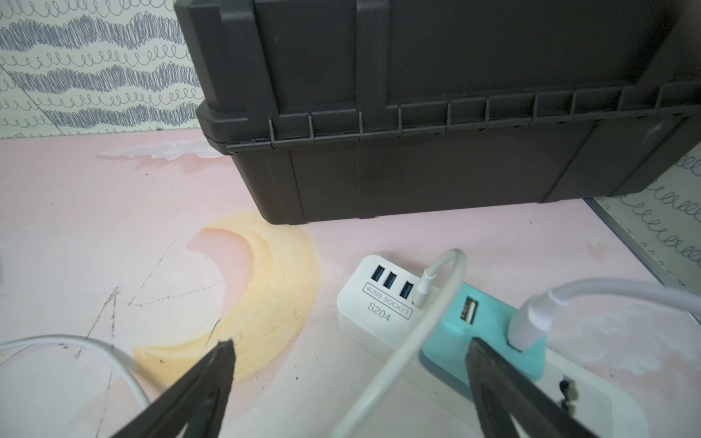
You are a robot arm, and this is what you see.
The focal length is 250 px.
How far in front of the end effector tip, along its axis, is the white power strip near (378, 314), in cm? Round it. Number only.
5
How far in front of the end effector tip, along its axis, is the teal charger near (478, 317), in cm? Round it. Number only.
1
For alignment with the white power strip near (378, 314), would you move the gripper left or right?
right
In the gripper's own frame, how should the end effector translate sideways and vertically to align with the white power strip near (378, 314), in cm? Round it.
right: 2 / down: 3
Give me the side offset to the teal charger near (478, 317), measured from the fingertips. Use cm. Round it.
right: 5
